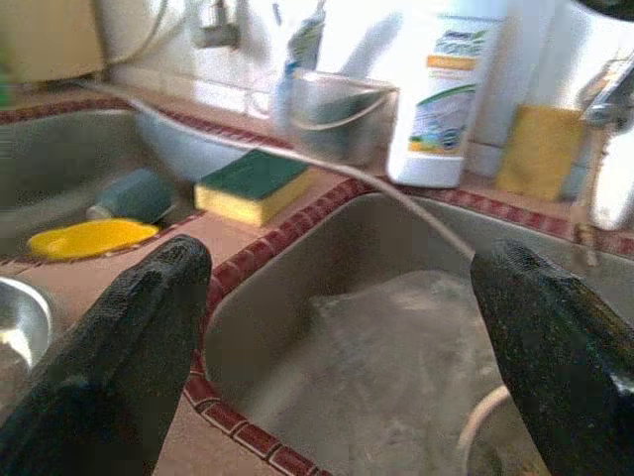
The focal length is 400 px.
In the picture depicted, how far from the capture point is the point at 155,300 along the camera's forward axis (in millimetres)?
70

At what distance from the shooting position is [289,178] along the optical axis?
357 mm

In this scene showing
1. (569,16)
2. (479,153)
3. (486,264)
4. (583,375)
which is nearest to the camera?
(583,375)

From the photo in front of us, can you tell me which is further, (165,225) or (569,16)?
(165,225)

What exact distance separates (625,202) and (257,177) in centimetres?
32.2

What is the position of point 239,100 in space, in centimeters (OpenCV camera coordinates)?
(-11.9, -20.3, 62.0)

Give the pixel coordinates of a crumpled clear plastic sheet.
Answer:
(396, 338)

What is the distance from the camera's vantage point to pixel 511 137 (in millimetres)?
408

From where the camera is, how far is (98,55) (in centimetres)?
68.0

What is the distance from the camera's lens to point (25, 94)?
59.6cm

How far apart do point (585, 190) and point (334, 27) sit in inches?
13.09

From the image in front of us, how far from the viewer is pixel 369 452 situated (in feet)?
1.08

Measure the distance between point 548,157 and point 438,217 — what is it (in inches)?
4.71

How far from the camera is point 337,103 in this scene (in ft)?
1.35

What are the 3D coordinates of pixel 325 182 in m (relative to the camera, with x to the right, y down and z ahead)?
(0.009, -0.050, 0.406)

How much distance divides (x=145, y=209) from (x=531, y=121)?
1.598 ft

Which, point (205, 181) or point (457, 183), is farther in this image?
point (457, 183)

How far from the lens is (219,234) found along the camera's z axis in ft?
1.04
